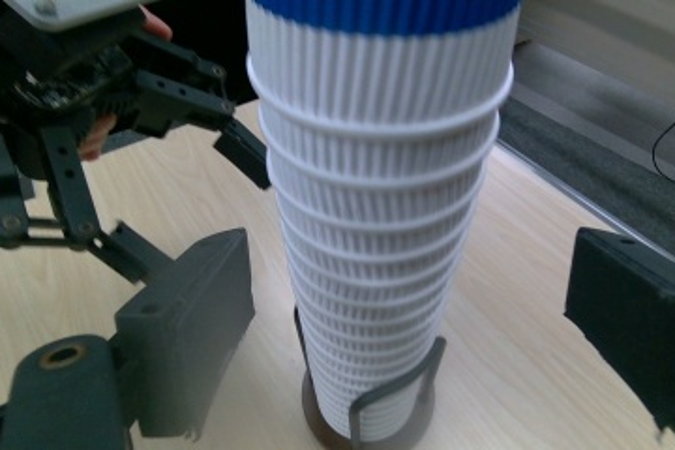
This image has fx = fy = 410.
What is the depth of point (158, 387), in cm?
6.4
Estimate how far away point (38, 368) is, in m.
0.055
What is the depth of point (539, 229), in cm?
45.8
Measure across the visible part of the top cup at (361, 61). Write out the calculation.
Real size ~ 6.7 cm
Edges: (250, 61), (509, 61)
Size in the image = 509 - 250 = 259 px
